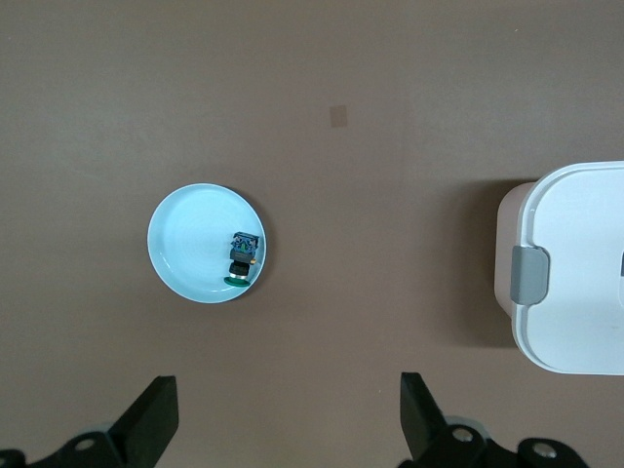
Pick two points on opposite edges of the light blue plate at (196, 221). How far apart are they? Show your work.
Physical span ≈ 18.4 cm
Edges: (206, 183), (206, 302)
Span in the image = 302 − 183 = 119 px
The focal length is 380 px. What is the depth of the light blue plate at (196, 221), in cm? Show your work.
Distance from the camera = focal length × physical span / span in the image = 380 × 18.4 / 119 = 58.8 cm
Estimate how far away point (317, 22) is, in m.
0.53
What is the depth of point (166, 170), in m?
0.58
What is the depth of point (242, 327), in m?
0.61
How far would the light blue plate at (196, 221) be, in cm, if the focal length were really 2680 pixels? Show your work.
Distance from the camera = focal length × physical span / span in the image = 2680 × 18.4 / 119 = 414.4 cm
